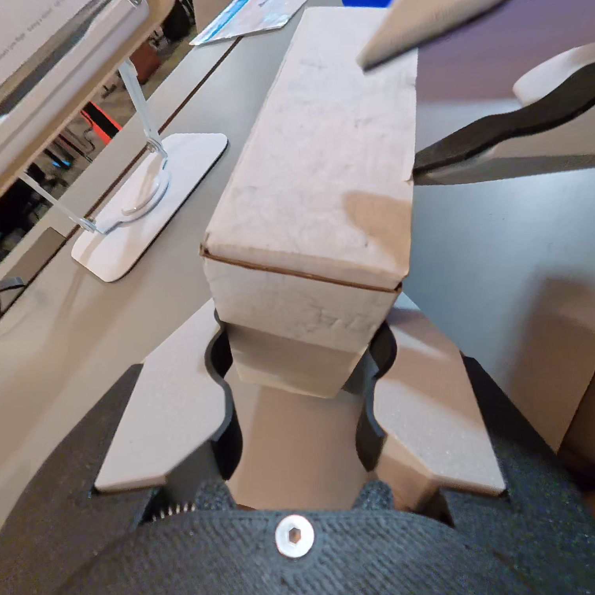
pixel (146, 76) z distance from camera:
382.6 cm
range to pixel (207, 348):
9.5 cm
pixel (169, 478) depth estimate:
6.0 cm
